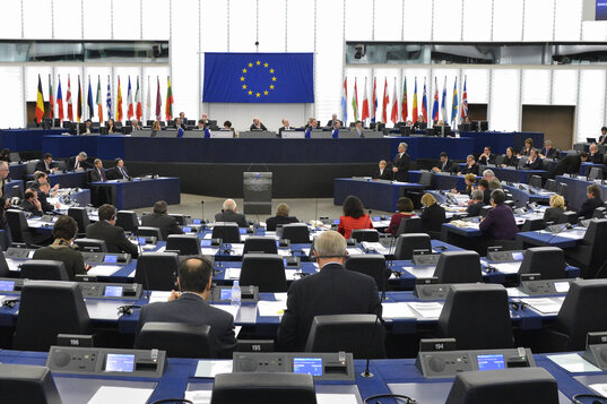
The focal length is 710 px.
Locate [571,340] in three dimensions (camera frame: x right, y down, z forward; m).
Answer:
(1.75, 0.91, 4.82)

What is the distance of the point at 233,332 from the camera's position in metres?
4.11

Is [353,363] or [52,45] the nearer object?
[353,363]

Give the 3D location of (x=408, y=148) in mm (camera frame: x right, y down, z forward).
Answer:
(2843, -1446, 19617)

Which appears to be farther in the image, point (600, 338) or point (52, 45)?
point (52, 45)

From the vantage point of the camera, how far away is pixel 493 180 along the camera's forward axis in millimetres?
12210

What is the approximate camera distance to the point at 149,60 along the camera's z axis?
25.4 m

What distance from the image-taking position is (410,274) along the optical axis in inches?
255

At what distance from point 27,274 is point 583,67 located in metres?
23.8

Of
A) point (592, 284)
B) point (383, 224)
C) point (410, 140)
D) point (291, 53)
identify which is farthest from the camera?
point (291, 53)

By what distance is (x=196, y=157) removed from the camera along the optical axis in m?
17.8

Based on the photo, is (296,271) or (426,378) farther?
(296,271)

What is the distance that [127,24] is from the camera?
81.9 feet

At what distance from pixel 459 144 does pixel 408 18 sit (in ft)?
24.2

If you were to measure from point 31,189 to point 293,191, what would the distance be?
321 inches

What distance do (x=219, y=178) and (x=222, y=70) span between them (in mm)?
8378

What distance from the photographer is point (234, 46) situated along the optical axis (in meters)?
25.2

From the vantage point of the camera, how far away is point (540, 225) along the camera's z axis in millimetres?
9662

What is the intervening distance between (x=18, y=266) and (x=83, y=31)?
66.2 ft

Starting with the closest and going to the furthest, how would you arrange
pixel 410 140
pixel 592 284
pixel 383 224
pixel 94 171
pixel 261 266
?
1. pixel 592 284
2. pixel 261 266
3. pixel 383 224
4. pixel 94 171
5. pixel 410 140

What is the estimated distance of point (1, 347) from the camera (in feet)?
17.4

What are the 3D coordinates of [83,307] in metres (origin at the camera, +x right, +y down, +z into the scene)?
(-1.41, 0.67, 4.46)

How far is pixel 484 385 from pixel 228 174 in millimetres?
15309
